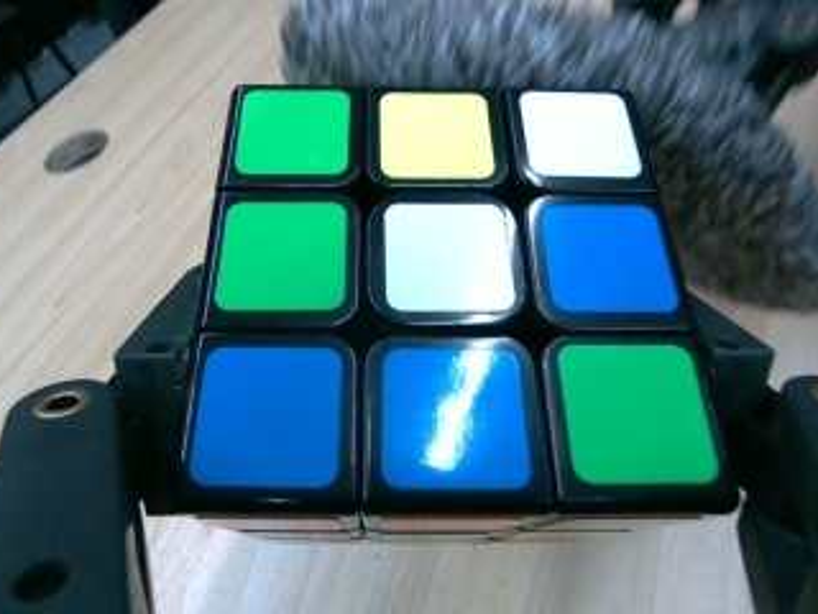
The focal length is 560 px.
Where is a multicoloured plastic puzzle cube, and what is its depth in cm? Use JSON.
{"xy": [451, 390], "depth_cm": 7.0}
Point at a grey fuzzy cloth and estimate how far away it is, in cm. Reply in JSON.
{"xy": [709, 147], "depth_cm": 14.9}
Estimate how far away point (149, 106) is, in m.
0.423
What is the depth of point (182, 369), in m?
0.076
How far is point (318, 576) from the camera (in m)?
0.191
